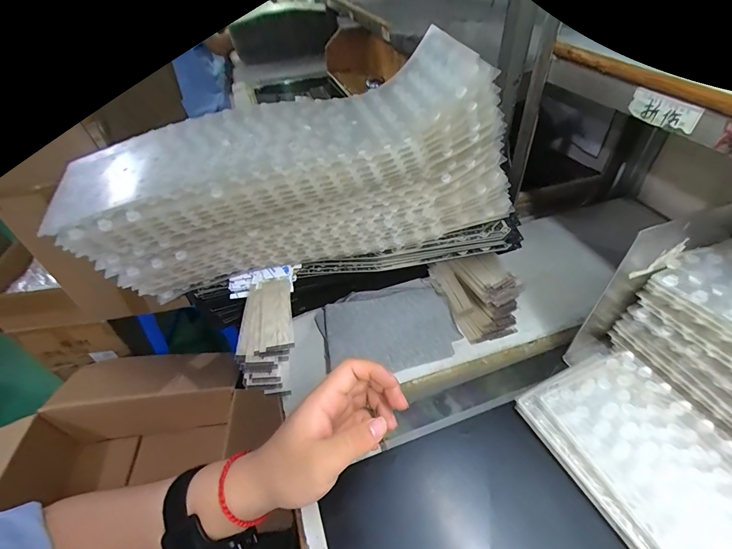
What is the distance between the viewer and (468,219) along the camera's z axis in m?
0.39

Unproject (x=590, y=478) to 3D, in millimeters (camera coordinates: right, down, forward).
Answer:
(185, 168, 289)

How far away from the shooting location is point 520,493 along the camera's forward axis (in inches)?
11.67

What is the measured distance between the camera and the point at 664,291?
31.7cm

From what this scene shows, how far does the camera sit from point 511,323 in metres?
0.42

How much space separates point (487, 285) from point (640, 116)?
0.21 metres

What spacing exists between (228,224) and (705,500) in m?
0.45

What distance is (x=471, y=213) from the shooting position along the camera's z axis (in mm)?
392

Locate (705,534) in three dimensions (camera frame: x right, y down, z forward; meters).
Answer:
(0.244, 0.187, 0.252)

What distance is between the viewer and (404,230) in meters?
0.39

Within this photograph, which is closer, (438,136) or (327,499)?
(327,499)

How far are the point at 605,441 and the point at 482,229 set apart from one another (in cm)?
22.8

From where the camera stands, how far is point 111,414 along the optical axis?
3.389ft

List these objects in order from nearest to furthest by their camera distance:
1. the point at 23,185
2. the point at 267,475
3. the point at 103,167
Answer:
1. the point at 267,475
2. the point at 103,167
3. the point at 23,185

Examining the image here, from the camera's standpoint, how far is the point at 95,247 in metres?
0.30

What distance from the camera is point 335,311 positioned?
0.43 m

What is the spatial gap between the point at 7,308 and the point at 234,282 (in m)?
1.09

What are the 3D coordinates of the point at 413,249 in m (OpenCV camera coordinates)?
(0.054, -0.028, 0.393)

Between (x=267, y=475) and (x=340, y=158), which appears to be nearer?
(x=267, y=475)

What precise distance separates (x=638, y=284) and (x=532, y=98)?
9.93 inches

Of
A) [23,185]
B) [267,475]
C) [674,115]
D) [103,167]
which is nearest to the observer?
[267,475]

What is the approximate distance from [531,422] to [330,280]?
25.1cm

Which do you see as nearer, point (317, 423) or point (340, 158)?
point (317, 423)
